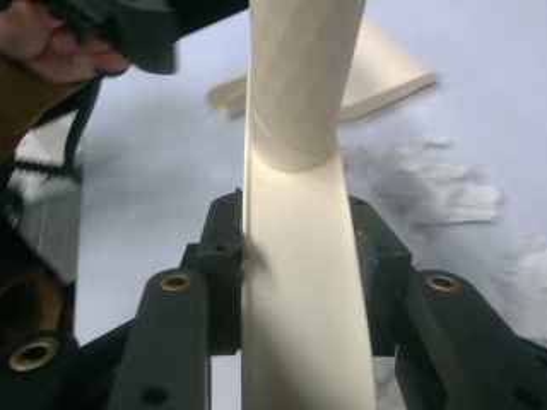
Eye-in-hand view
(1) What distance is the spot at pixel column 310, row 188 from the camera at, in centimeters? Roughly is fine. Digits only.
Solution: 10
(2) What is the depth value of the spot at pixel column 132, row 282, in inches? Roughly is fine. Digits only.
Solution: 11
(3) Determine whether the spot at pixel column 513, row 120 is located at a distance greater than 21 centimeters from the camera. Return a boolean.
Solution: true
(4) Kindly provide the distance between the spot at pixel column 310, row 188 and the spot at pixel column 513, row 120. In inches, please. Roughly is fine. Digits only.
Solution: 10
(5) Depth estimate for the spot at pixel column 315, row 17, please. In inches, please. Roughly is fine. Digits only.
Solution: 3
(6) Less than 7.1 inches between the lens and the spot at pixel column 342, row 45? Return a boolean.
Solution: true
